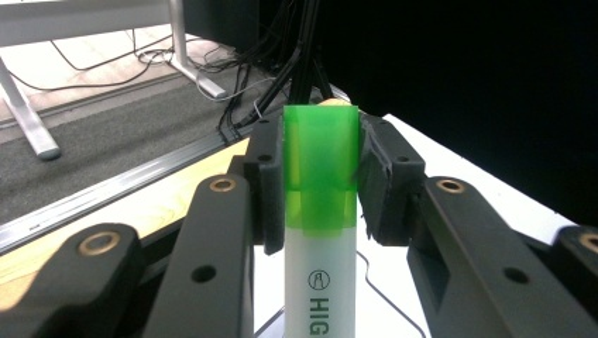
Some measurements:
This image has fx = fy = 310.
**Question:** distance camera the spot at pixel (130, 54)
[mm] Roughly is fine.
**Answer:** 1743mm

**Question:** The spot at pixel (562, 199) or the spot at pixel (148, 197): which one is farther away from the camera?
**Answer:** the spot at pixel (562, 199)

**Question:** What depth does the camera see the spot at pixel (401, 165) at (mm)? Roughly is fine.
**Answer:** 79mm

